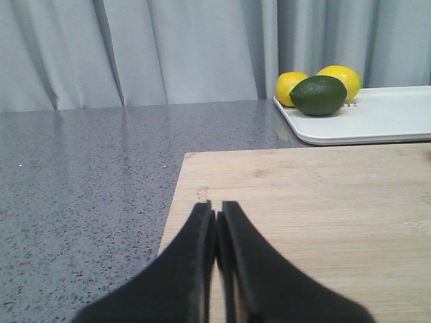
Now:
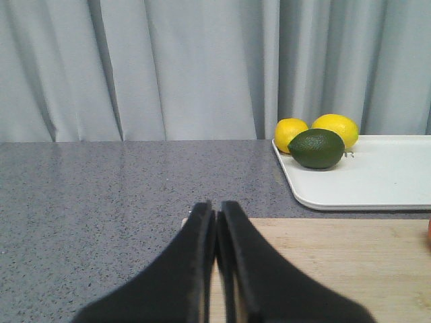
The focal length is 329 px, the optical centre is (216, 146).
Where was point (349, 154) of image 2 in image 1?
[351, 104]
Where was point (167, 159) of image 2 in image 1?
[169, 118]
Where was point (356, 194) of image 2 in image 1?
[360, 132]
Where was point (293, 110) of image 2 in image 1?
[294, 67]
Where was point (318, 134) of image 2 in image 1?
[319, 80]
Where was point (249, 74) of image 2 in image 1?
[248, 32]
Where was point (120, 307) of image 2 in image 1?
on the gripper
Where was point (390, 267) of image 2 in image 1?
[396, 176]
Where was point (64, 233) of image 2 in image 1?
[68, 174]
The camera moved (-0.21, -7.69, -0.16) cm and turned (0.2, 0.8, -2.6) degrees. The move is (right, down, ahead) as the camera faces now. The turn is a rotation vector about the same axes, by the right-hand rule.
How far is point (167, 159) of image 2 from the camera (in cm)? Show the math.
Match in image 1: (169, 118)
Lens distortion: small
Corrected for the turn = (169, 118) rotated by (-0.2, -0.8, 2.6) degrees = (166, 117)
Disparity in y = 117 - 159 = -42 px
Pixels from centre = 117 - 146 = -29 px
Depth = (focal length * move down - pixels from centre * move ahead) / disparity = (329 * (-7.69) - (-29) * (-0.16)) / (-42) = (-2530.01 - 4.64) / (-42) = -2534.65 / (-42) = 60.3 cm
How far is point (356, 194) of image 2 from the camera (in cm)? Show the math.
Match in image 1: (360, 132)
Lens distortion: small
Corrected for the turn = (360, 132) rotated by (-0.2, -0.8, 2.6) degrees = (355, 140)
Disparity in y = 140 - 194 = -54 px
Pixels from centre = 140 - 146 = -6 px
Depth = (focal length * move down - pixels from centre * move ahead) / disparity = (329 * (-7.69) - (-6) * (-0.16)) / (-54) = (-2530.01 - 0.96) / (-54) = -2530.97 / (-54) = 46.9 cm
